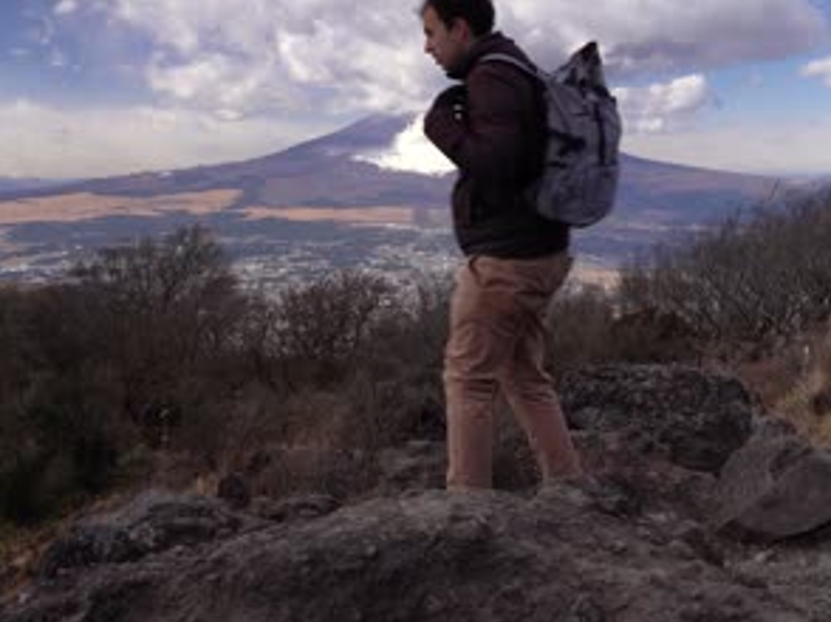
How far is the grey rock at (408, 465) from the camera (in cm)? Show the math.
Endpoints: (378, 465), (446, 465)
Real size ≈ 34.2 cm
Apparent size = 446 − 378 = 68 px
Focal length ≈ 950 px
Depth = focal length × real size / apparent size = 950 × 34.2 / 68 = 477.8 cm
